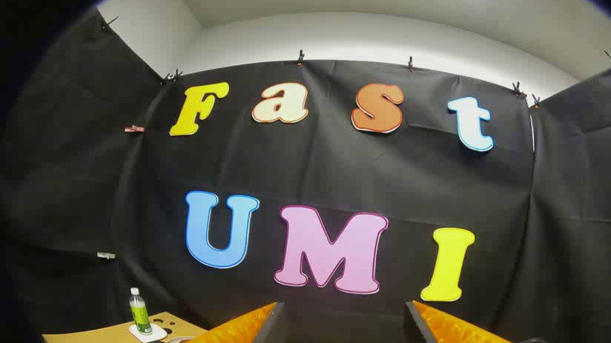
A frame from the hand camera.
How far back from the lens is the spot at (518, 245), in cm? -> 57.9 cm
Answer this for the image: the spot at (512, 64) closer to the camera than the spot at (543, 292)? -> No
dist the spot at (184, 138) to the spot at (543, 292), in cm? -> 162.2 cm
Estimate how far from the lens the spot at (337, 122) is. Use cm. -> 83.3 cm
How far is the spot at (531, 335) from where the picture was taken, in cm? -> 38.4 cm
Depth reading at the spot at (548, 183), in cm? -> 55.8 cm
